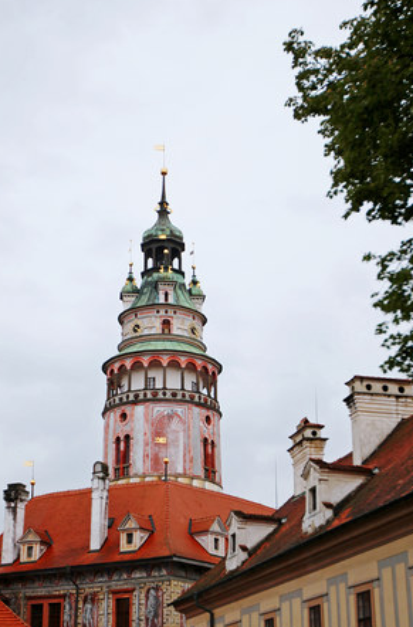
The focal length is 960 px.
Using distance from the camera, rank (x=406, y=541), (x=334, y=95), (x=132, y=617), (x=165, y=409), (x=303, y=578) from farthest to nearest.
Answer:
(x=165, y=409) > (x=132, y=617) > (x=303, y=578) > (x=406, y=541) > (x=334, y=95)

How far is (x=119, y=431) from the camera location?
58.9 m

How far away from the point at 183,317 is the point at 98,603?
85.5ft

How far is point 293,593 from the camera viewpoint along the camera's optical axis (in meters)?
22.0

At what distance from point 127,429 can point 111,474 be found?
2907mm

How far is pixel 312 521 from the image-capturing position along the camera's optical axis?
21732mm

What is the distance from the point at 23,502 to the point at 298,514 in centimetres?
2257

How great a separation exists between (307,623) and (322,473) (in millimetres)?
3276

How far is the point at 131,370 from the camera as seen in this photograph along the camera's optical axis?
197ft

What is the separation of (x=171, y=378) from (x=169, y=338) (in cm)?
273

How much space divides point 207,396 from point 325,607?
3968 centimetres

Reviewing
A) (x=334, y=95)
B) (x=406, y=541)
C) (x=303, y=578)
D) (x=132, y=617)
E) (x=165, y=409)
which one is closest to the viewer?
(x=334, y=95)

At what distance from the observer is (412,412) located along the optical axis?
24.6 m

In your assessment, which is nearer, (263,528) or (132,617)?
(263,528)

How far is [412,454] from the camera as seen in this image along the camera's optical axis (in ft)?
66.9

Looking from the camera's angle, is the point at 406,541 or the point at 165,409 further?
the point at 165,409

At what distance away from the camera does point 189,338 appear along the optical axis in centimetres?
6152

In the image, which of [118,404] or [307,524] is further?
[118,404]

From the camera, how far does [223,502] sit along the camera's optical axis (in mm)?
47393

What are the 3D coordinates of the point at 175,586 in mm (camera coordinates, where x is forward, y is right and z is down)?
(38452, -1257, 10966)

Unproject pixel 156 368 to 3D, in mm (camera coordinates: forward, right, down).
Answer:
(59713, -3102, 3408)

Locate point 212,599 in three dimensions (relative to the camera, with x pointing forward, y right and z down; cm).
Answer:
(2757, 16, 822)

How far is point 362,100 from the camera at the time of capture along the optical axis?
38.8ft
